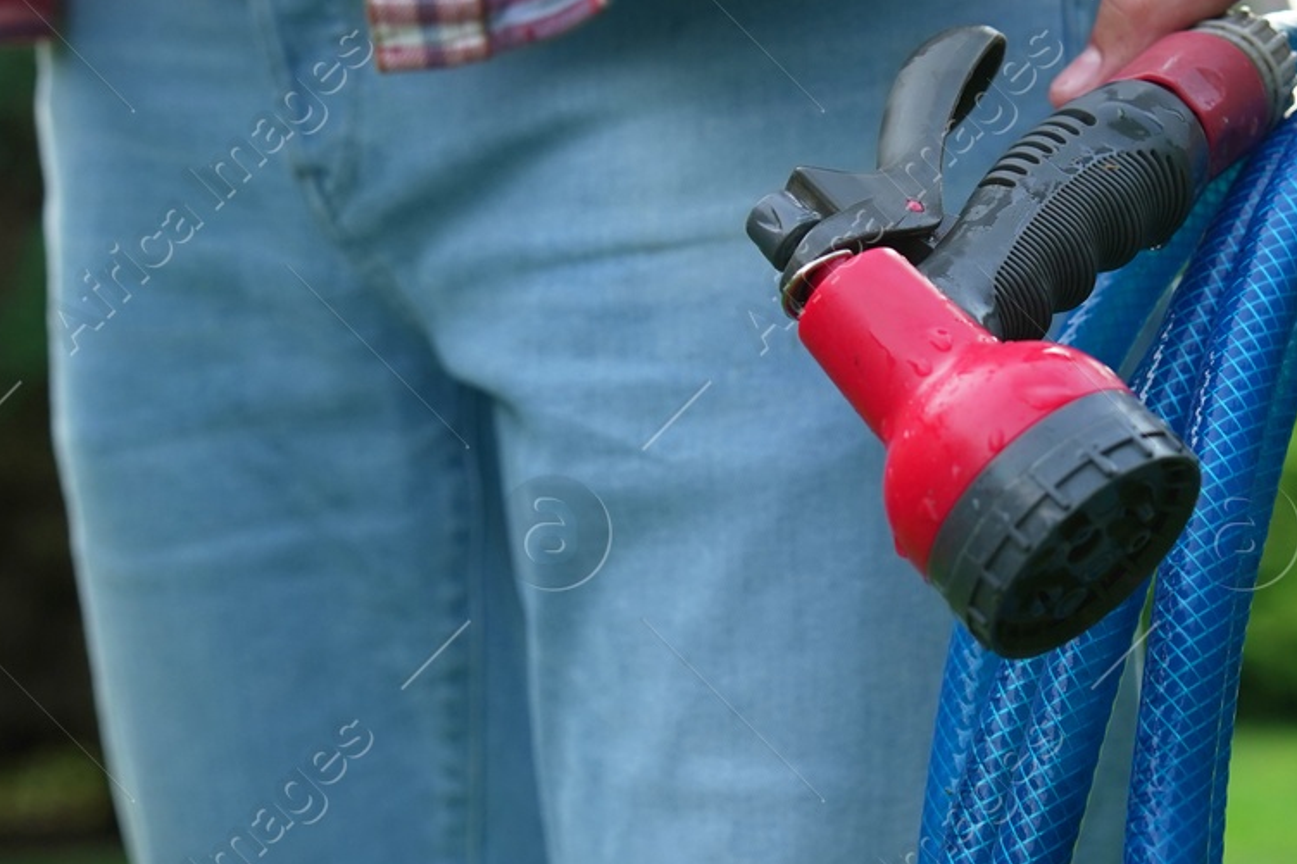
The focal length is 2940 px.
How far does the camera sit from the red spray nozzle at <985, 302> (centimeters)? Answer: 64.9 cm
